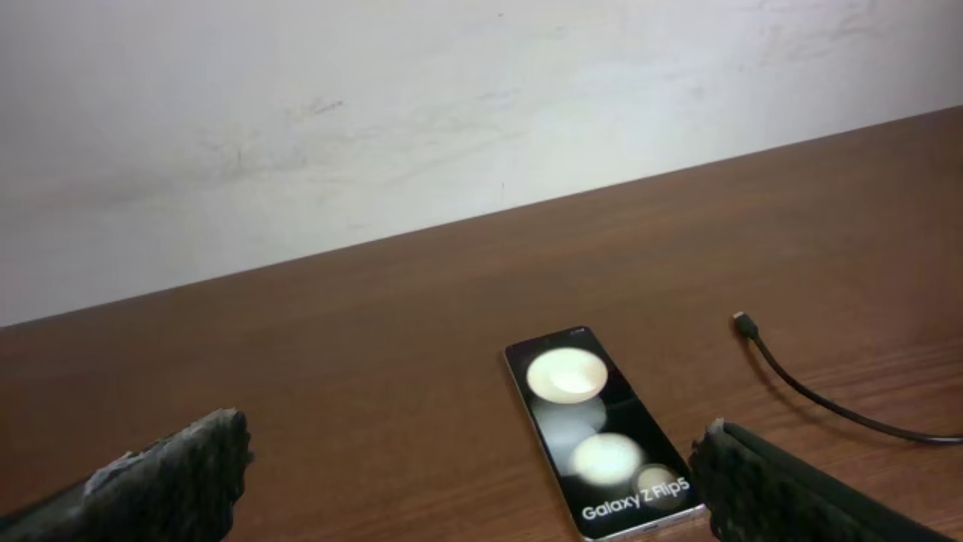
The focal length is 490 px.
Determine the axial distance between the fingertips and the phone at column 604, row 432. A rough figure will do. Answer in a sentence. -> The forward distance from the fingertips along the tool axis to the phone at column 604, row 432 is 0.16 metres.
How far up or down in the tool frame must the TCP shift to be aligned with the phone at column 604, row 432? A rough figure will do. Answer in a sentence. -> The up/down offset of the phone at column 604, row 432 from the tool axis, in the tool frame, is 0.15 metres down.
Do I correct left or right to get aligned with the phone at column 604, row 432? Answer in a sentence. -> Horizontally, the phone at column 604, row 432 is offset from the gripper to the right.
